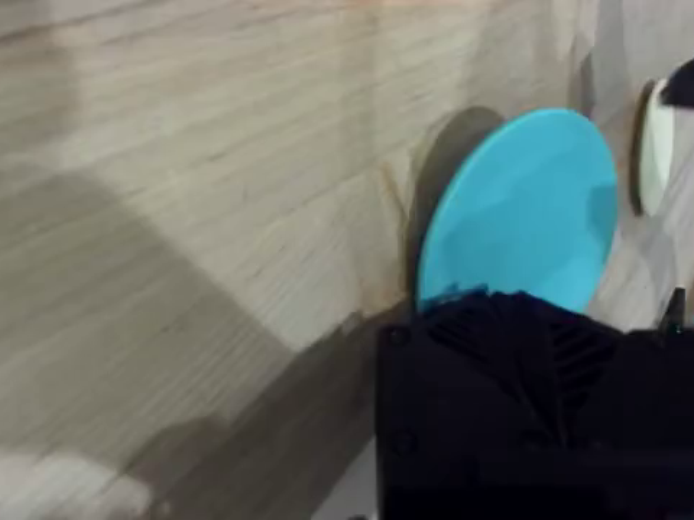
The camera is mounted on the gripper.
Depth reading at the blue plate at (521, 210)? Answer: 19.2 centimetres
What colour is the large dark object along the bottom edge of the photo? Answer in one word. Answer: Black
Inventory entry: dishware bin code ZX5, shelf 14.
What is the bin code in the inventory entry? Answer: The bin code is ZX5.
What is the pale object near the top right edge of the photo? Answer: It looks like a cream-coloured plate.
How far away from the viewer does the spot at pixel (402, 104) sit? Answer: 17.0 centimetres
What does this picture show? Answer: A blue plate and a cream plate rest on a wood-grain surface, with dark equipment at the lower right and shadows across the surface.
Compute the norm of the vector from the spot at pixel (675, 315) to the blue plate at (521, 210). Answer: 57.5 centimetres
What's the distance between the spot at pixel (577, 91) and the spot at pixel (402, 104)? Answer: 17.4 centimetres
